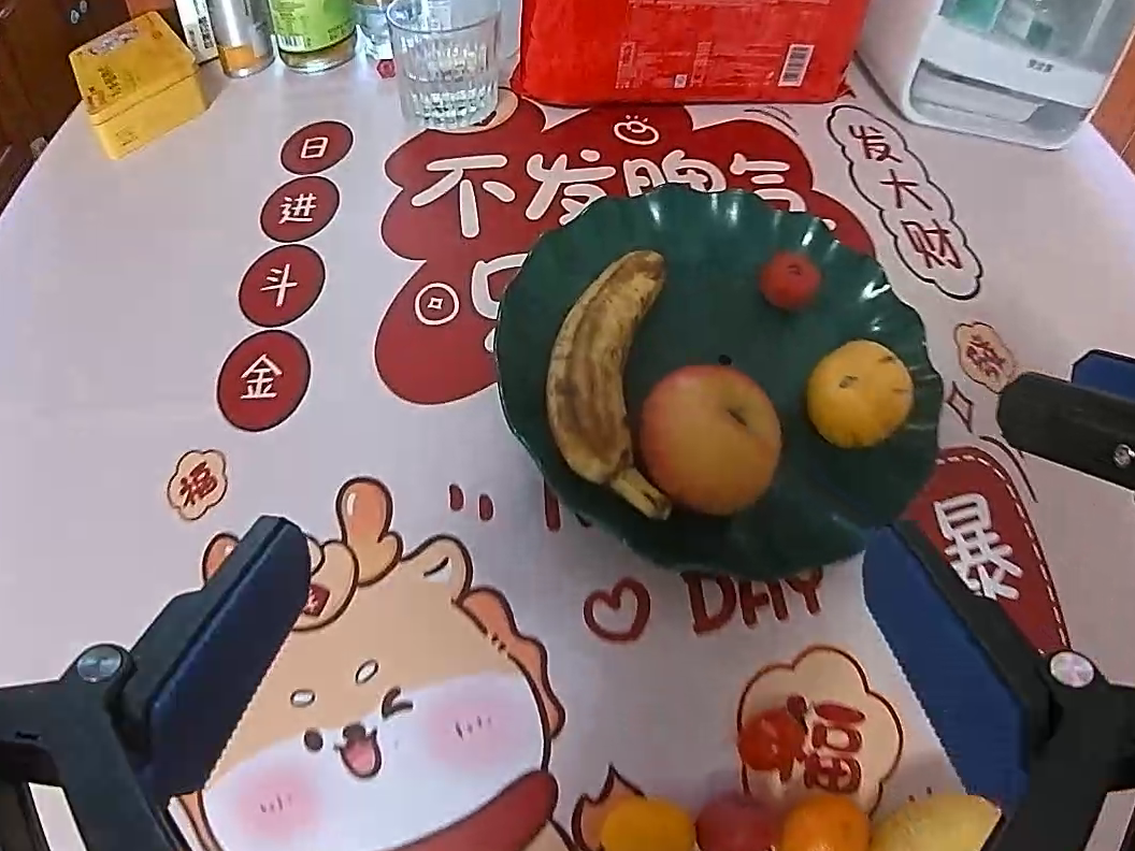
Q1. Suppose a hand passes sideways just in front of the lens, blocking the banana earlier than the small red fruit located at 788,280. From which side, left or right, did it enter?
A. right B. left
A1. B.

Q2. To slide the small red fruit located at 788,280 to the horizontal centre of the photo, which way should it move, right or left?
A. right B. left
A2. B.

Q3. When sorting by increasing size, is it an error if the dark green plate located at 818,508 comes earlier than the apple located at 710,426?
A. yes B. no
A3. A.

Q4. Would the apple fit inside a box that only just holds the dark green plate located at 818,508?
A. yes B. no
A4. A.

